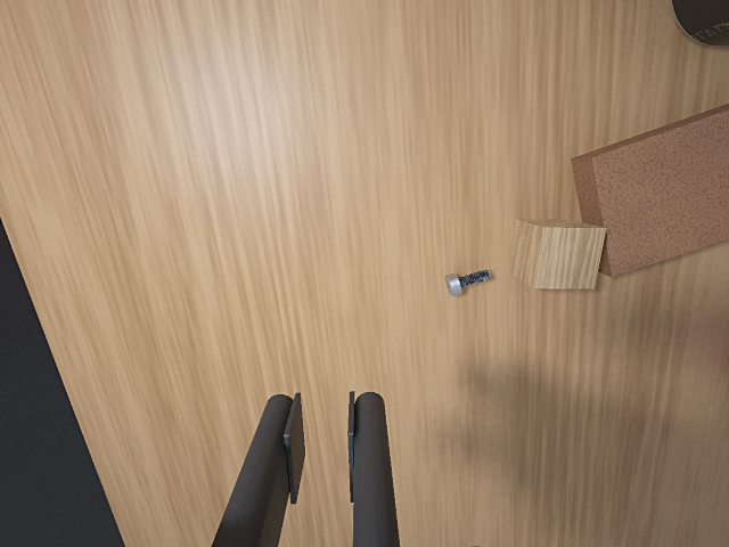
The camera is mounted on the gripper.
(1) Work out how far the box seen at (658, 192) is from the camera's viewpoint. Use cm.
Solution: That's 21.9 cm.
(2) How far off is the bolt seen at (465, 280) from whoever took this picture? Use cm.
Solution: Around 24.7 cm.
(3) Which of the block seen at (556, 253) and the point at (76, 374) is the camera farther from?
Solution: The farther one is the point at (76, 374).
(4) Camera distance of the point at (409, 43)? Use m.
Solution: 0.217 m.
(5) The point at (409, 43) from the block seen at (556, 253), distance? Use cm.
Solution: Around 15.3 cm, point to point.
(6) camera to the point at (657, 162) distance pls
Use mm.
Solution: It's 214 mm away.
